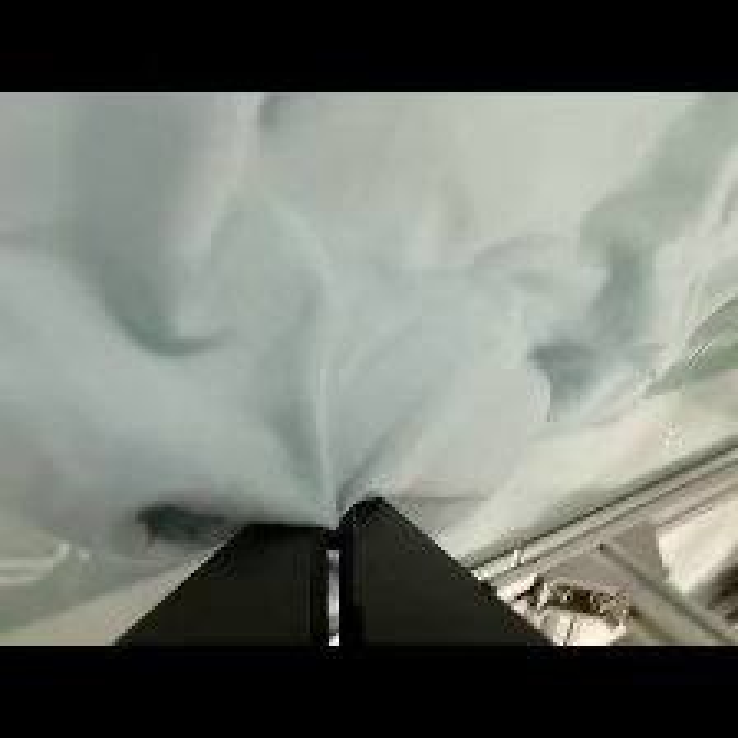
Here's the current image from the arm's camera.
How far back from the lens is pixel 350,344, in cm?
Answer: Around 22.8 centimetres.
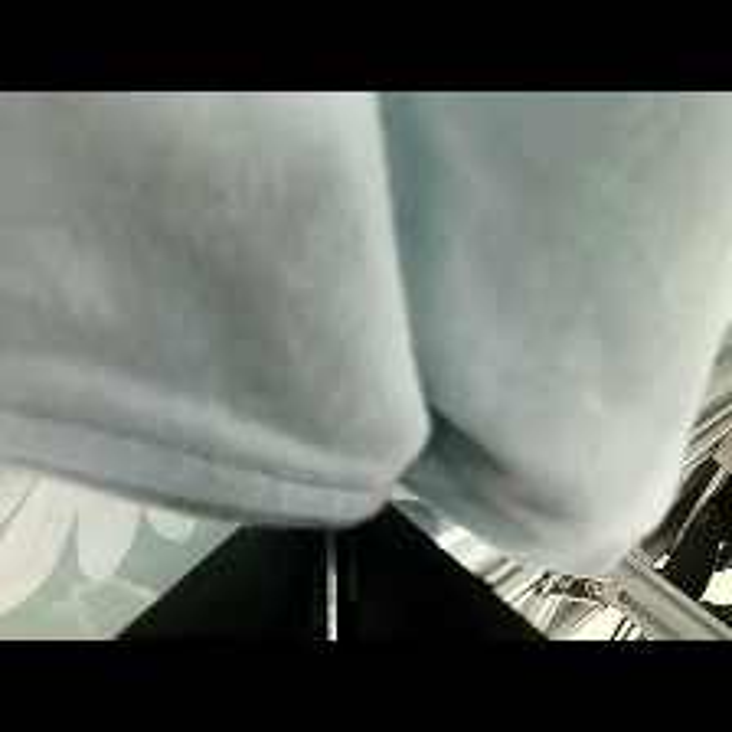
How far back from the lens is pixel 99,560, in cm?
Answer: Around 16.9 centimetres.
